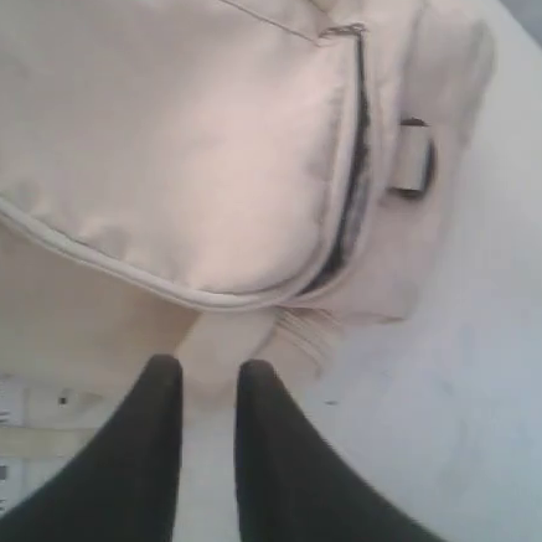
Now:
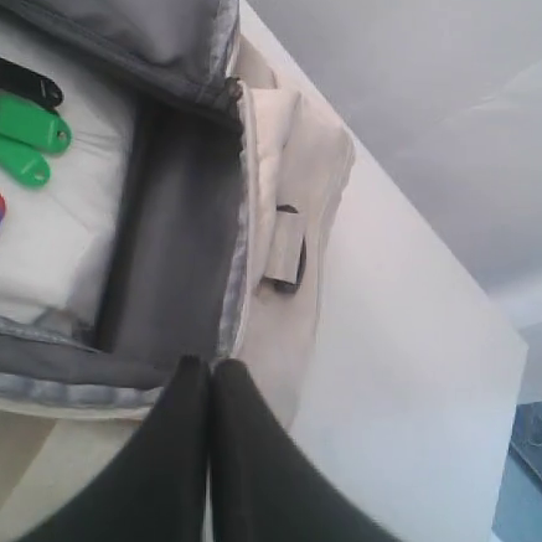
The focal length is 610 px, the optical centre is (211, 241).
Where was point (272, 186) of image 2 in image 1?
[394, 107]
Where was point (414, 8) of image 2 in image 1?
out of view
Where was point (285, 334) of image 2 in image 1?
[411, 236]
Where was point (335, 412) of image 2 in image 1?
[482, 307]
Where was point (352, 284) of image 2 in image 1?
[505, 184]
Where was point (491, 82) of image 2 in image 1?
out of view
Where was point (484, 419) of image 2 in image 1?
out of view
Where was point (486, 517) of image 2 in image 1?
out of view
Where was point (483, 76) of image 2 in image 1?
out of view
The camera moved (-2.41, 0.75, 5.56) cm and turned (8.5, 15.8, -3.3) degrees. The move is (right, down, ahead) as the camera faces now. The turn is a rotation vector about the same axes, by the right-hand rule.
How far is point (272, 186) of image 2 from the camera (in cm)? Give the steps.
Match in image 1: (394, 107)
Lens distortion: small
Corrected for the turn = (394, 107) rotated by (-8.5, -15.8, 3.3) degrees = (223, 209)
Parallax in x = 223 - 272 = -49 px
Pixels from centre = 223 - 211 = 12 px
Depth = (focal length × move right - pixels from centre × move ahead) / parallax = (610 × (-2.41) - 12 × 5.56) / (-49) = (-1470.1 - 66.72) / (-49) = -1536.82 / (-49) = 31.4 cm
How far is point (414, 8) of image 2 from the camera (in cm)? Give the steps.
Match in image 1: out of view, so can't triangulate
Depth ≈ 64.6 cm
